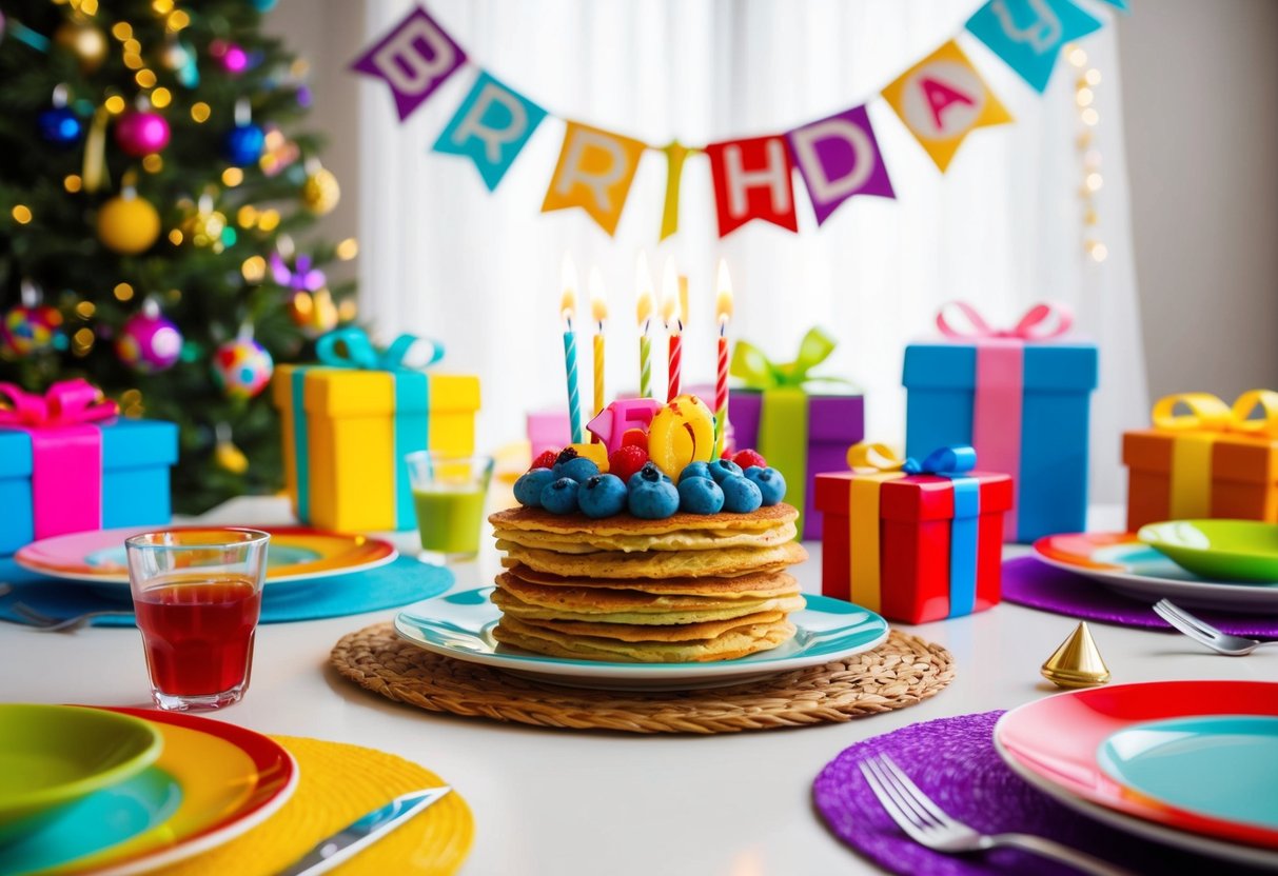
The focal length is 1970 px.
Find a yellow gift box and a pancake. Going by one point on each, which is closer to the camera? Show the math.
Yellow gift box: at (365, 432), depth: about 165.1 cm
Pancake: at (659, 562), depth: about 105.1 cm
Compare the depths: 105.1 < 165.1
Answer: pancake
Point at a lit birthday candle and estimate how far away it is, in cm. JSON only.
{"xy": [722, 356], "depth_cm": 119.1}
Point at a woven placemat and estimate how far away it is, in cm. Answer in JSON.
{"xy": [647, 710], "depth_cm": 102.0}
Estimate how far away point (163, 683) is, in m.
1.039
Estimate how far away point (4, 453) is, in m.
1.497
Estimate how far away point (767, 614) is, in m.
1.085
